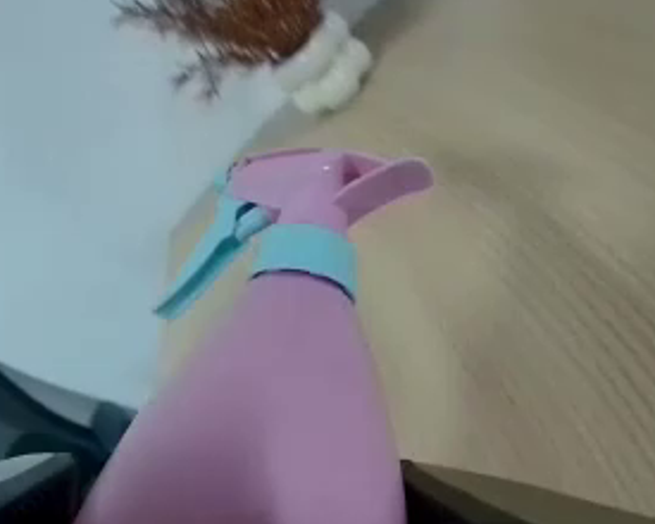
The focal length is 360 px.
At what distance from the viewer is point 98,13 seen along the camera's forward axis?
0.579 meters

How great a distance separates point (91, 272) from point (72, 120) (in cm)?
46.1

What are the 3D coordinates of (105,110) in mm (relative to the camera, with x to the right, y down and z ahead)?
(-498, -368, 702)

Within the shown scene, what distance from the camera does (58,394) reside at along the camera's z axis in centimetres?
114.0

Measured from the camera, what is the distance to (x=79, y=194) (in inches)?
30.73

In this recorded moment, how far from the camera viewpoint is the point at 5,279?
837 mm

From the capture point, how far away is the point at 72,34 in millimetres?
582

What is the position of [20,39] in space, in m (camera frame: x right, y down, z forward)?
(-0.640, -0.520, 0.539)

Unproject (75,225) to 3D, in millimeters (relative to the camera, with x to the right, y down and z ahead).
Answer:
(-681, -111, 823)

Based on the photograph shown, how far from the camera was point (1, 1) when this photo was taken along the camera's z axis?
47.4cm

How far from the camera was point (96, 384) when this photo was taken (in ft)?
3.879

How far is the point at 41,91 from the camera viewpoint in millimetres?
617

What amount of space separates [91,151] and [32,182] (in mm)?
197

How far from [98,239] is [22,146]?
328mm

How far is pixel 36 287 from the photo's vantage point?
884 mm
